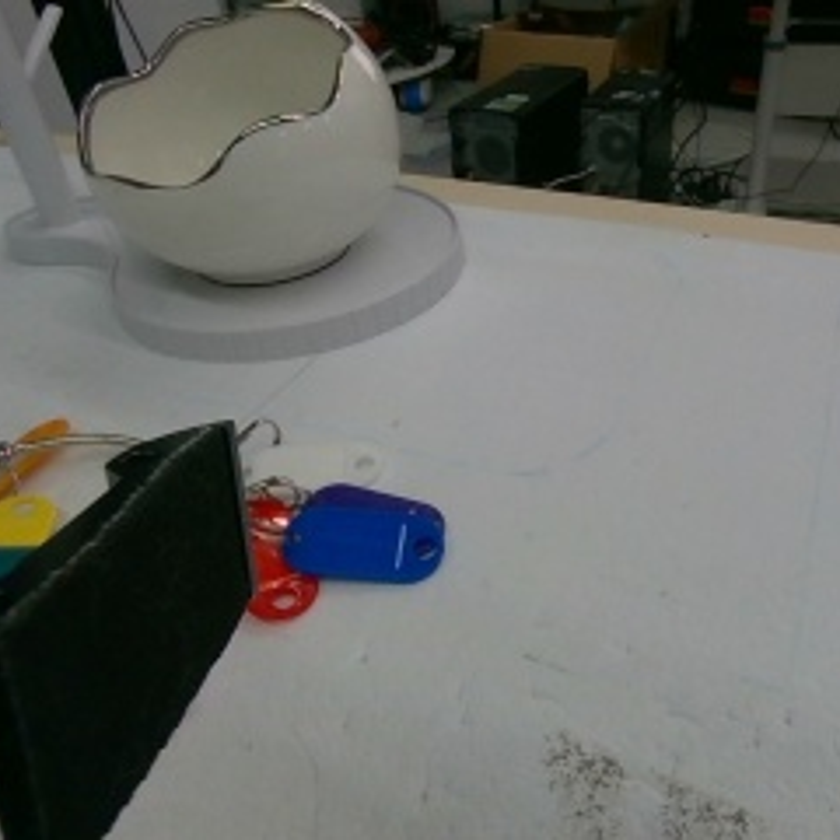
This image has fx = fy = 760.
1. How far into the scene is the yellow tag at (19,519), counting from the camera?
Roughly 0.234 m.
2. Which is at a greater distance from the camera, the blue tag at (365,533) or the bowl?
The bowl.
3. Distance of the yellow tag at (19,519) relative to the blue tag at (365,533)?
Roughly 0.111 m.
